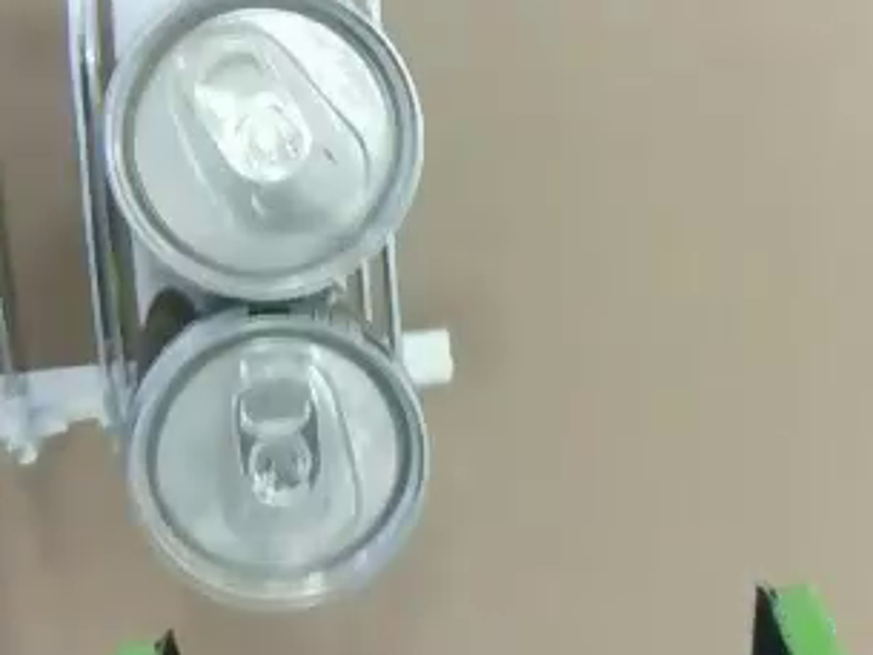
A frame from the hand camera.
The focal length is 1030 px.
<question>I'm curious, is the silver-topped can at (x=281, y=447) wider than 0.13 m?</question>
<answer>No</answer>
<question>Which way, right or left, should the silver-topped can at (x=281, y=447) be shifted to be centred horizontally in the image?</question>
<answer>Right</answer>
